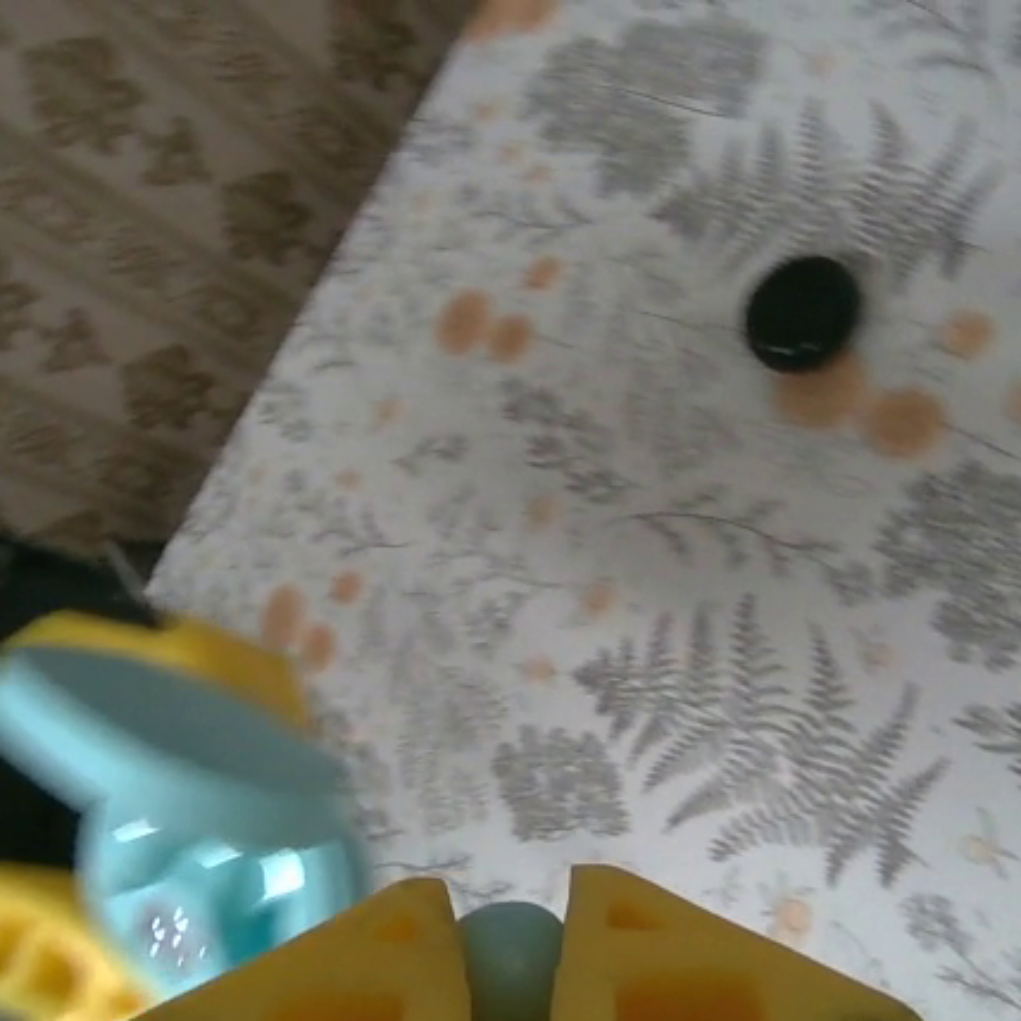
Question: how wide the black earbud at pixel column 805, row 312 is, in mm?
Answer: about 48mm

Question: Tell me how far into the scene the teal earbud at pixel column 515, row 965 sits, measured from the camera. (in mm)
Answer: about 79mm

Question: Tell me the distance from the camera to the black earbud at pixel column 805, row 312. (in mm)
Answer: about 374mm

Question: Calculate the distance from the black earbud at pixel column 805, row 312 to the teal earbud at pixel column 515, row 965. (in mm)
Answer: about 348mm

